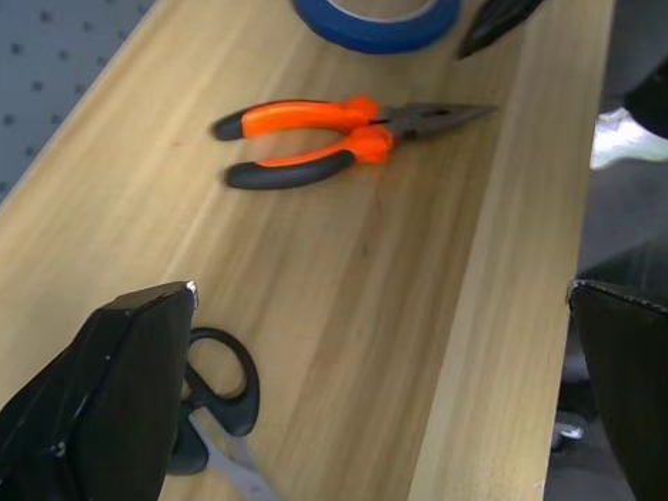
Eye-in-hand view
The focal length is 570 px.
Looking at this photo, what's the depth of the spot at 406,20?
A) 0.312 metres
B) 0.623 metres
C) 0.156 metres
A
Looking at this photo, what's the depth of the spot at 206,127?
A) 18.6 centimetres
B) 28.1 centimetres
B
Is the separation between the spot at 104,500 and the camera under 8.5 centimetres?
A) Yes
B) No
A
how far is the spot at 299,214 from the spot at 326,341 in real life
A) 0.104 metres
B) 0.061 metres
B
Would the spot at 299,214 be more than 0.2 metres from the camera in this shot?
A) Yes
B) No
A
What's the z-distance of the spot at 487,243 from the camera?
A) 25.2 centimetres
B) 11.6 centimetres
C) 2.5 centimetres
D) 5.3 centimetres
A
